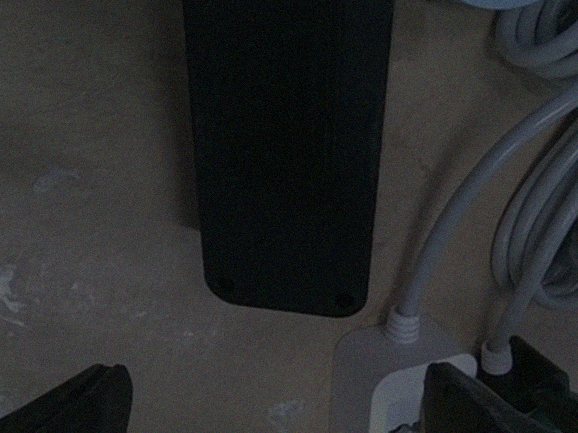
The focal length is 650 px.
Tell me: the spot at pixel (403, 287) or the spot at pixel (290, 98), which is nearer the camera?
The spot at pixel (290, 98).
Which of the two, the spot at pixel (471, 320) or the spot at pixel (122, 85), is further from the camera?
The spot at pixel (471, 320).
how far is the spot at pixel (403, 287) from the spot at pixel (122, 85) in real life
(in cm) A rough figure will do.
About 14 cm.
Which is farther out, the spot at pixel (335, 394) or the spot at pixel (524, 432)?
The spot at pixel (335, 394).
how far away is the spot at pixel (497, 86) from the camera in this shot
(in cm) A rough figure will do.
About 25 cm.
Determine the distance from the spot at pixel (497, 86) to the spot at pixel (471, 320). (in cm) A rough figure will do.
About 10 cm.
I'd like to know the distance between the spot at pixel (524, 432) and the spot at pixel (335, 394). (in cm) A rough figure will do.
About 17 cm.
